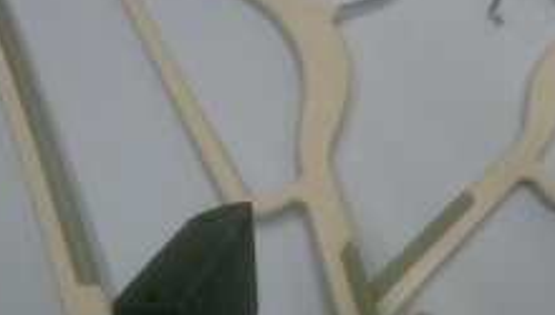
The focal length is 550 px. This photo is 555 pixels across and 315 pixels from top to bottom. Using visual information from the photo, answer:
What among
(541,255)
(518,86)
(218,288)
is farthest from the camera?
(518,86)

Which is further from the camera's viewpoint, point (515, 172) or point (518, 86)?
point (518, 86)

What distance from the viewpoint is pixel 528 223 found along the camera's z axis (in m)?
0.17

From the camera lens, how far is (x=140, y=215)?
0.633 feet

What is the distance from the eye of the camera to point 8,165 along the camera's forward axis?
210 mm

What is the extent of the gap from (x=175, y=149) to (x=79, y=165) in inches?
1.30

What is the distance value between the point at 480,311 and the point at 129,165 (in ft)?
0.43

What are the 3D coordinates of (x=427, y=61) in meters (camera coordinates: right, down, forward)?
(0.062, -0.039, 0.221)

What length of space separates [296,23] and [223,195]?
0.09 metres

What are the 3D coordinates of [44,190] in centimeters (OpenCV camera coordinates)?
(-7.8, 1.2, 20.2)

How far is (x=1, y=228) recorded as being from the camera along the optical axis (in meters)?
0.20

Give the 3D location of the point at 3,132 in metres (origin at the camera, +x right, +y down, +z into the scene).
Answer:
(-0.097, -0.008, 0.219)

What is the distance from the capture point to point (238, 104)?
216mm

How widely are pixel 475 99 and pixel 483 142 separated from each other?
0.02 metres

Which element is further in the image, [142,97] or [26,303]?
[142,97]

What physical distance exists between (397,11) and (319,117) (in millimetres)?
69

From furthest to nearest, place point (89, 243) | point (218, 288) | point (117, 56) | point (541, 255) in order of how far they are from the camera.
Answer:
point (117, 56) → point (89, 243) → point (541, 255) → point (218, 288)

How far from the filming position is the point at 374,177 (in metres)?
0.19

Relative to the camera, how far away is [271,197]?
189 millimetres

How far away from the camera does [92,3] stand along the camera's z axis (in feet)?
0.84

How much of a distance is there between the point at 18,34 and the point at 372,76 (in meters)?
0.14

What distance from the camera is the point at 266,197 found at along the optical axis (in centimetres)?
18.9
